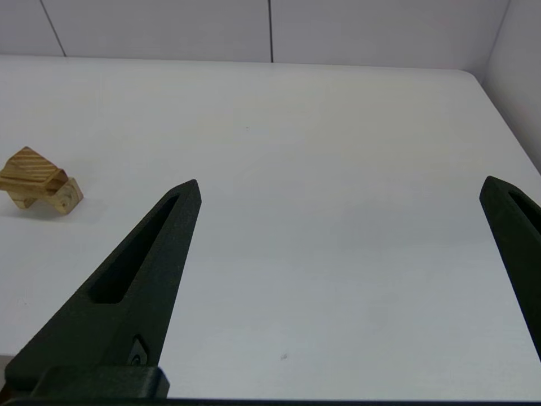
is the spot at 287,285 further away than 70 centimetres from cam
nope
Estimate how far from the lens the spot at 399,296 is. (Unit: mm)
303 millimetres
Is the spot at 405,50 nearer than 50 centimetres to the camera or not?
nope
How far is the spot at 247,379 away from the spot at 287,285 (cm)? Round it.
8 centimetres
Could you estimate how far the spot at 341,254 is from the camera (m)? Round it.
0.34 metres
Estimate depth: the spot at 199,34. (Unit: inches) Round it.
26 inches
